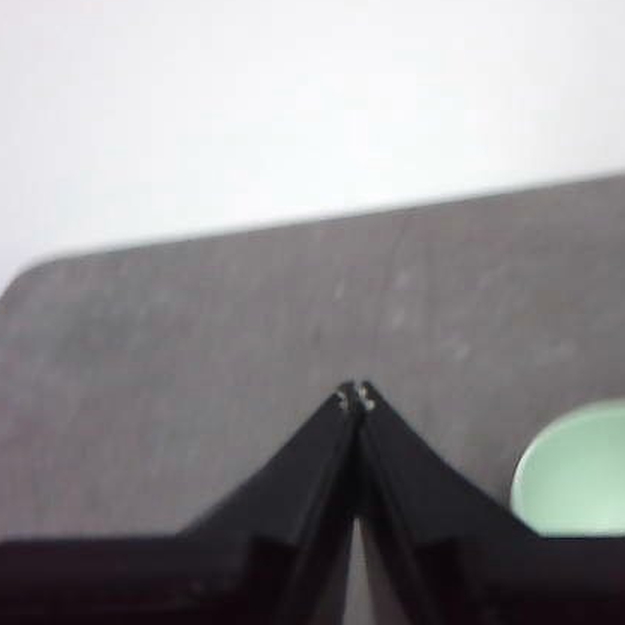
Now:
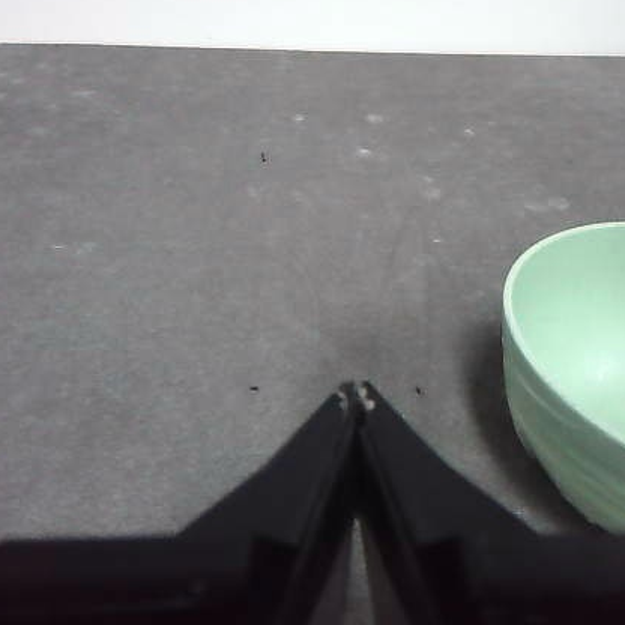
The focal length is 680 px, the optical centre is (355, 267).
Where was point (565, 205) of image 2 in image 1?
[570, 352]
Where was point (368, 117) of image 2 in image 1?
[397, 282]
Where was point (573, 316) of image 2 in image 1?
[568, 486]
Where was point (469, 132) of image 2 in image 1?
[484, 283]
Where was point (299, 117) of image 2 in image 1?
[339, 291]
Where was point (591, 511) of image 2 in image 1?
out of view
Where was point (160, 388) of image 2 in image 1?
hidden
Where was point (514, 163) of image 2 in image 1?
[524, 312]
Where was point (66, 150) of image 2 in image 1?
[159, 358]
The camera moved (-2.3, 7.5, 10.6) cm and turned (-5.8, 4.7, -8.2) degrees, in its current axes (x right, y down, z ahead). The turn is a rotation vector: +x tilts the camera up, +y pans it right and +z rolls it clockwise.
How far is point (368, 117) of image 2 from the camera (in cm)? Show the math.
Match in image 1: (397, 282)
Lens distortion: small
Corrected for the turn = (397, 282) rotated by (5.8, -4.7, 8.2) degrees = (344, 215)
Shift in y = 215 - 117 = 98 px
Pixels from centre = 215 - 267 = -52 px
Depth = (focal length * move down - pixels from centre * move ahead) / shift = (680 * 7.5 - (-52) * 10.6) / 98 = (5100 - (-551.2)) / 98 = 5651.2 / 98 = 57.7 cm
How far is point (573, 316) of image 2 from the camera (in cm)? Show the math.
Match in image 1: (568, 486)
Lens distortion: small
Corrected for the turn = (568, 486) rotated by (5.8, -4.7, 8.2) degrees = (476, 431)
Shift in y = 431 - 316 = 115 px
Pixels from centre = 431 - 267 = 164 px
Depth = (focal length * move down - pixels from centre * move ahead) / shift = (680 * 7.5 - 164 * 10.6) / 115 = (5100 - 1738.4) / 115 = 3361.6 / 115 = 29.2 cm
